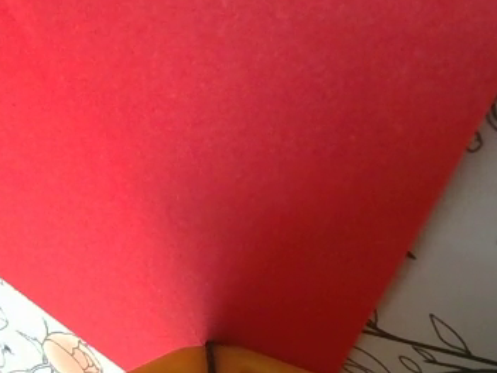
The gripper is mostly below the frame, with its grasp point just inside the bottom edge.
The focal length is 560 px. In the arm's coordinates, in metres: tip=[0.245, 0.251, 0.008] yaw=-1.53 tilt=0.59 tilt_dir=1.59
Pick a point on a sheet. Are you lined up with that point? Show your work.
Sheet: at (231, 104)
Where the gripper would land: (213, 370)
Offset right in the picture ≈ 0.004 m
Offset up in the picture ≈ 0.048 m
Picture right, in the arm's axes = (cos(yaw), sin(yaw)) = (cos(-1.53), sin(-1.53)) = (0.041, -0.999)
Picture up, in the arm's axes = (-sin(yaw), cos(yaw)) = (0.999, 0.041)
Move = offset right × picture right + offset up × picture up = 0.004 × (0.041, -0.999) + 0.048 × (0.999, 0.041) = (0.048, -0.002) m
New position = tip + move = (0.245, 0.251) + (0.048, -0.002) = (0.293, 0.249) m
Length of the move = √(0.048² + (-0.002)²) = 0.048 m
Lined up (within 0.02 m)? 0.048 ≥ 0.02, so no
